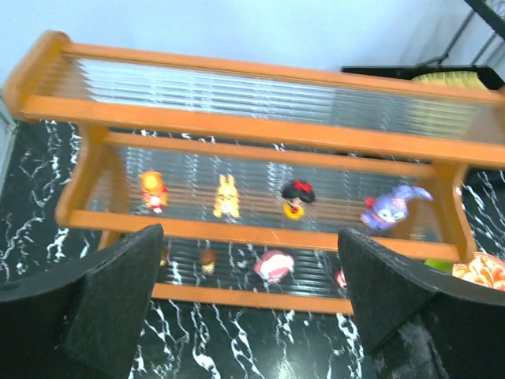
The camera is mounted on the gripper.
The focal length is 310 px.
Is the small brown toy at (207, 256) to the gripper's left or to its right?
Left
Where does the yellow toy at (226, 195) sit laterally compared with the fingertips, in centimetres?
Left by 2.9 centimetres
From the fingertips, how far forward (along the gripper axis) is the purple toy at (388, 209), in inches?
Around 5.0 inches
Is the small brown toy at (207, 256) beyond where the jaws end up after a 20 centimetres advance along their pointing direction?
No
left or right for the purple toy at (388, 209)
Right
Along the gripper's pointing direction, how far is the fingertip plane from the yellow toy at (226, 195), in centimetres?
Around 13.7 centimetres
